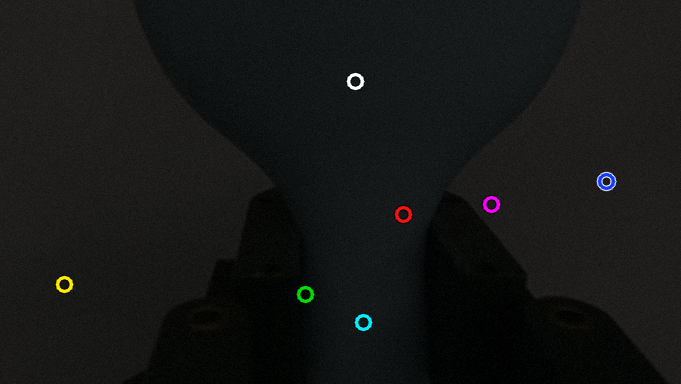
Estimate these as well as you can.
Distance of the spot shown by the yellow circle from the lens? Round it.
Looks like 6 inches.
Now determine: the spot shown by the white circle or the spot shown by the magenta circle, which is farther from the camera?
The spot shown by the magenta circle, it's more distant.
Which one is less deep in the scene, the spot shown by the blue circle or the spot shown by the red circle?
That would be the spot shown by the red circle.
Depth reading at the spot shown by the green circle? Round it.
Looks like 4 inches.
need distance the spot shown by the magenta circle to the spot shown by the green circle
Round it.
6 inches
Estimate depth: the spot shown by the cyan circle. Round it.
The camera is 3 inches from the spot shown by the cyan circle.
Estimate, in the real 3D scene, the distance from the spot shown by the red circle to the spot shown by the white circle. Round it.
Roughly 1 inch in a straight line.
